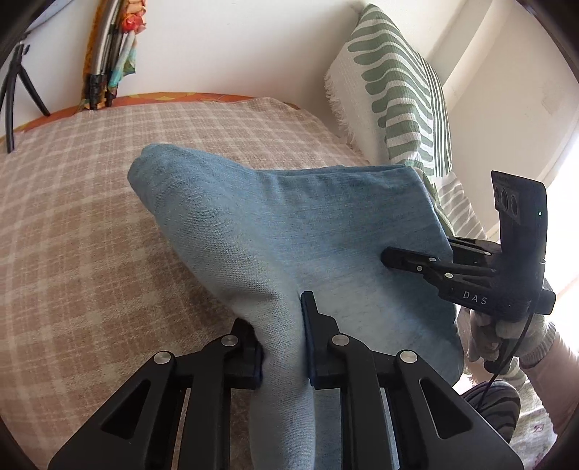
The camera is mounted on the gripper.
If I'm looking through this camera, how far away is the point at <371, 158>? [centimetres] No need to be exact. 48
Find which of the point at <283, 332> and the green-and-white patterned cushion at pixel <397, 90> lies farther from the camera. green-and-white patterned cushion at pixel <397, 90>
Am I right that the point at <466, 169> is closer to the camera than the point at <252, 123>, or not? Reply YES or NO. NO
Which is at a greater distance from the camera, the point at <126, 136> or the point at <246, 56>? point at <246, 56>
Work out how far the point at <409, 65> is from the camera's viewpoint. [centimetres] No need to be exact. 39
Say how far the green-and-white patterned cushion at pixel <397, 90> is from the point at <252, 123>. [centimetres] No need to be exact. 35
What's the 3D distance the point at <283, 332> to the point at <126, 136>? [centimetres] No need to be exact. 33
